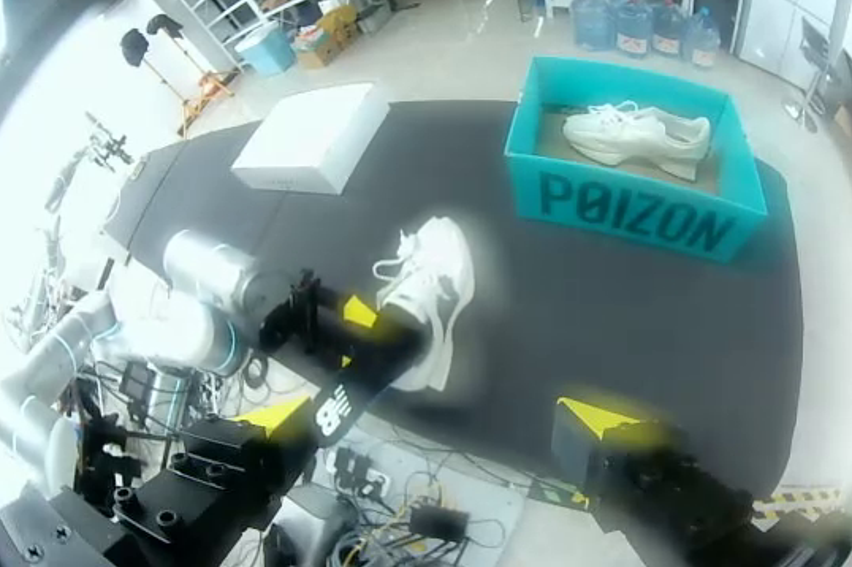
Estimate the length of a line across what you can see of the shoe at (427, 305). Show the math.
True span ≈ 25.7 cm
Edges: (420, 228), (435, 389)
Apparent span = √((435 − 420)² + (389 − 228)²) = 162 px
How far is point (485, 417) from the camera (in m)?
0.464
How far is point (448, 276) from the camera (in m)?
0.500
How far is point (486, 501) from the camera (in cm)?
95.5
